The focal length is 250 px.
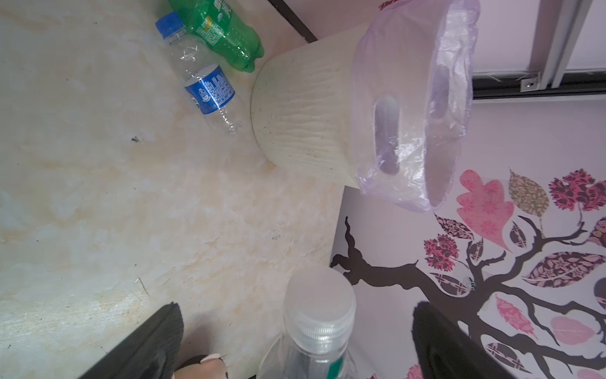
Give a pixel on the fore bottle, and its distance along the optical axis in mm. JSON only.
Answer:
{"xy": [206, 82], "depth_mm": 312}

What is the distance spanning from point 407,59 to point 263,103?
9.45 inches

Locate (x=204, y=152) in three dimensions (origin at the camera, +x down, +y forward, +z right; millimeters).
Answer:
(-56, 385, -158)

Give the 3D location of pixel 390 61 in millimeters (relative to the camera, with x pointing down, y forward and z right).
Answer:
(-130, 265, 94)

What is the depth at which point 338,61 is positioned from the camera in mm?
317

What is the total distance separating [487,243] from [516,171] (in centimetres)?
16.8

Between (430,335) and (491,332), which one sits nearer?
(430,335)

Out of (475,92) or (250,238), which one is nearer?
(250,238)

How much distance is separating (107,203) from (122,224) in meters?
0.032

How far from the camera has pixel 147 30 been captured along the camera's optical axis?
298 millimetres

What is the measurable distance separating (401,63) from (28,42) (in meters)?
0.372

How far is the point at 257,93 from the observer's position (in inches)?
16.78

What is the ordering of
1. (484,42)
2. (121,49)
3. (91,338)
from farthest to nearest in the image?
(484,42)
(91,338)
(121,49)

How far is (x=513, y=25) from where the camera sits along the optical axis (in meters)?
0.458

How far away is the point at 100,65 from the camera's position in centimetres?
26.9

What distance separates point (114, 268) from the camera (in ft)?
1.032

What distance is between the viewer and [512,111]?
23.70 inches

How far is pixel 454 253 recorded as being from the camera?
63.3 cm
